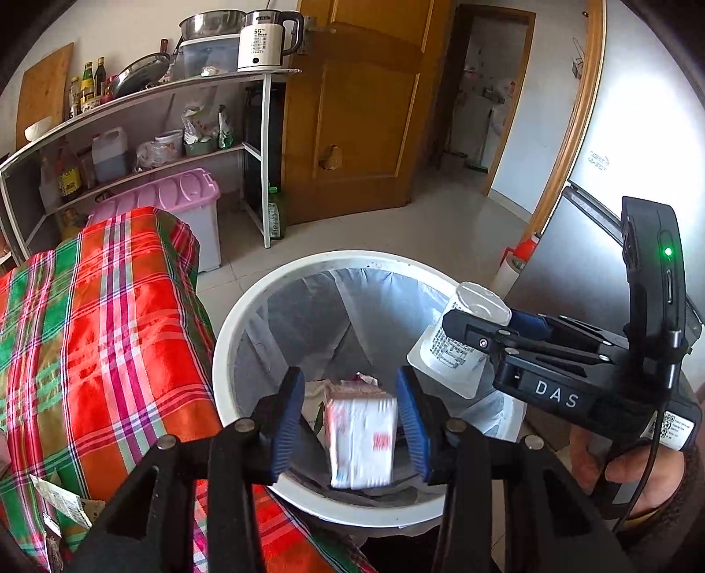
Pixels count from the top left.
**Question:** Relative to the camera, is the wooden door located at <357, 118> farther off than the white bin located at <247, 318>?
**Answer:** yes

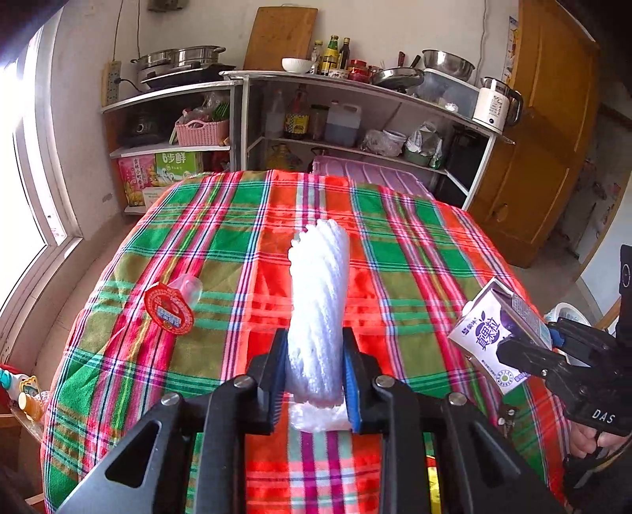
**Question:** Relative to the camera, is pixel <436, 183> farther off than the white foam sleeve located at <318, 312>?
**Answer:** yes

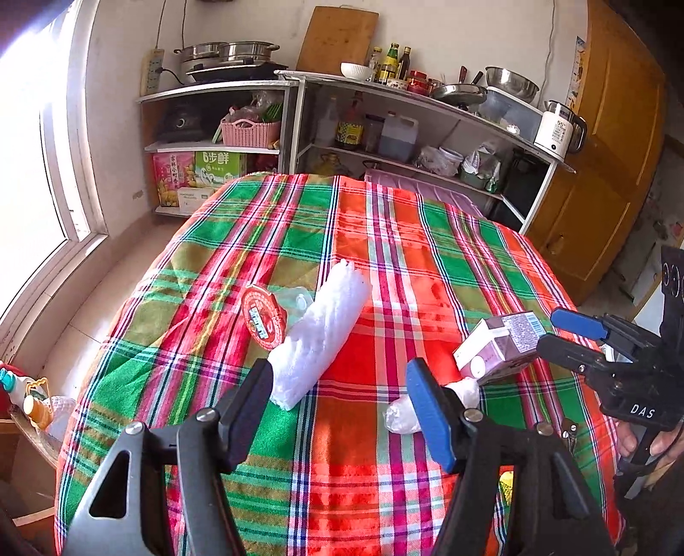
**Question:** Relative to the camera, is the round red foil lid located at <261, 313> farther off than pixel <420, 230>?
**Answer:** no

